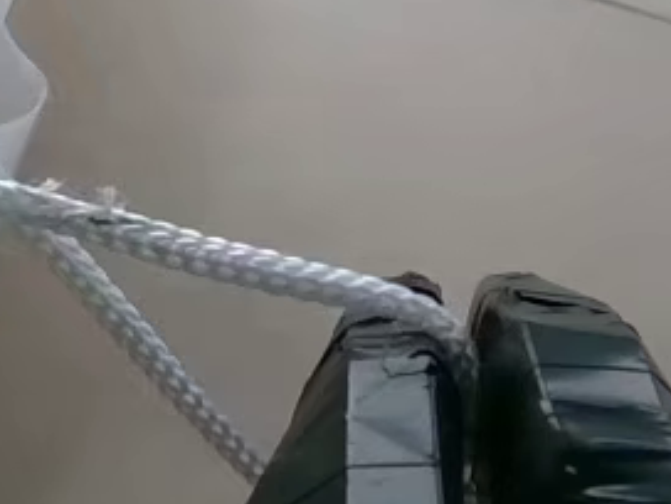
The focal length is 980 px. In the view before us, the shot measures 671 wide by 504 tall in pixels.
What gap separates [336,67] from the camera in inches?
7.72

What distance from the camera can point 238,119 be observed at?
184 millimetres

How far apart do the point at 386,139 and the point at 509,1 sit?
54 mm

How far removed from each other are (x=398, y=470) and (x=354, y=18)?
0.155 m

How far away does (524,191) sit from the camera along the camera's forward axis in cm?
17.9

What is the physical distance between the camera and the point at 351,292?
82 mm

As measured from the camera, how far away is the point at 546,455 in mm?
66

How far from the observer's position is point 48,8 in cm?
19.6

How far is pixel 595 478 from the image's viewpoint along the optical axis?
6.4cm

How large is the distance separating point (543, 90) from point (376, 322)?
0.420ft

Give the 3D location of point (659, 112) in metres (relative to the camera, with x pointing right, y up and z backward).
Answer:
(0.065, 0.028, -0.195)

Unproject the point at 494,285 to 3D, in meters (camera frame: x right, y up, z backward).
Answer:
(0.015, -0.003, -0.091)

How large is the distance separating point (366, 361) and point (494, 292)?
1.8cm

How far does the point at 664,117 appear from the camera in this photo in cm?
19.5

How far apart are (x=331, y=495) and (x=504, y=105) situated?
0.142 metres

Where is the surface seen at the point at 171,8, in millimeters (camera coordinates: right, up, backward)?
(-34, 51, -203)

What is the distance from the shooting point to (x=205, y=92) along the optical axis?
188 millimetres
